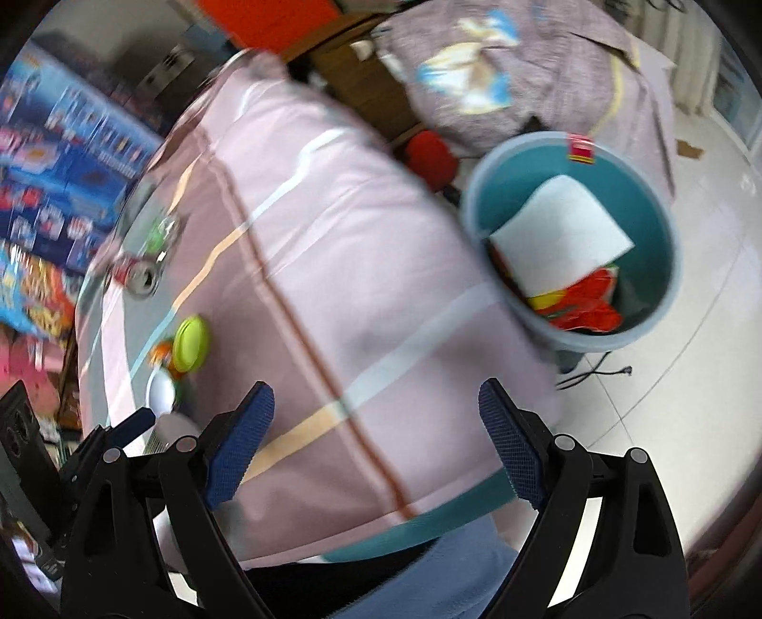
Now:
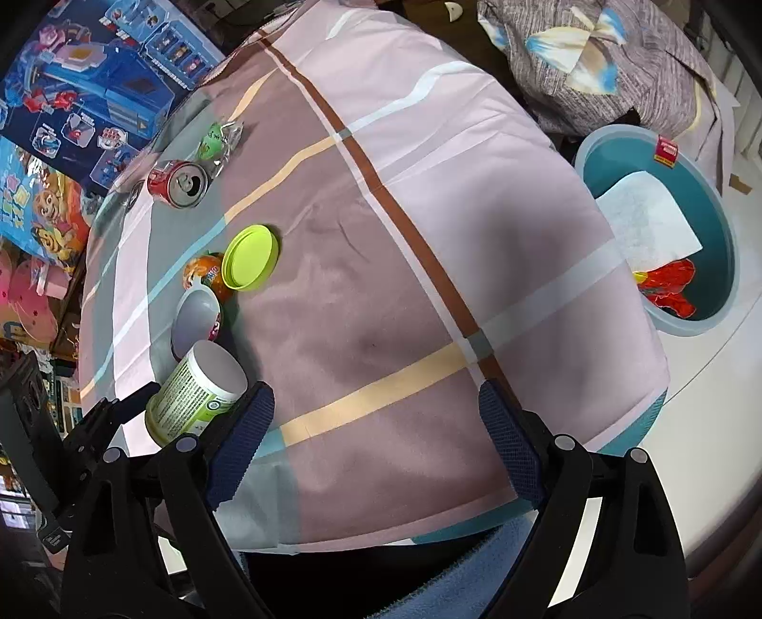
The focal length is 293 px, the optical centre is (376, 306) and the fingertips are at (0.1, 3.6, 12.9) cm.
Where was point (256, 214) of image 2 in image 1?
[193, 304]
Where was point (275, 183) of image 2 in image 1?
[203, 276]
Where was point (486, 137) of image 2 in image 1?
[341, 215]
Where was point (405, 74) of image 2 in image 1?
[290, 153]
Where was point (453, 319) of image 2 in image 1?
[323, 386]
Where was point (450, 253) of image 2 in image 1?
[318, 328]
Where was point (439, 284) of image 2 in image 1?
[310, 359]
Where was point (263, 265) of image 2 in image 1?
[198, 352]
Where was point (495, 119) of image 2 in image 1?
[350, 193]
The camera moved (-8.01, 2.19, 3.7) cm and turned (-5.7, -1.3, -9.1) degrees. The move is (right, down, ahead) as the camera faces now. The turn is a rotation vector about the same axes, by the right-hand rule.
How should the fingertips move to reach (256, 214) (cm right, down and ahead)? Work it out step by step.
In image 1: (193, 304)
Lens distortion: too large to triangulate
Depth by eye ≈ 23.6 cm
Right of the camera ≈ -10.7 cm
Down from the camera ≈ -8.2 cm
From the fingertips = (right, down, depth) - fingertips = (-10.7, -8.2, 23.6) - (0.1, 3.6, 12.9) = (-10.8, -11.8, 10.7) cm
Between the fingers? no
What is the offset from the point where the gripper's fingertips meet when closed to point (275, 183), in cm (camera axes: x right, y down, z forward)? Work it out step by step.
In image 1: (203, 276)
Lens distortion: too large to triangulate
Depth by eye ≈ 23.7 cm
Right of the camera ≈ -9.1 cm
Down from the camera ≈ -11.1 cm
From the fingertips = (right, down, depth) - fingertips = (-9.1, -11.1, 23.7) - (0.1, 3.6, 12.9) = (-9.2, -14.7, 10.8) cm
Between the fingers? no
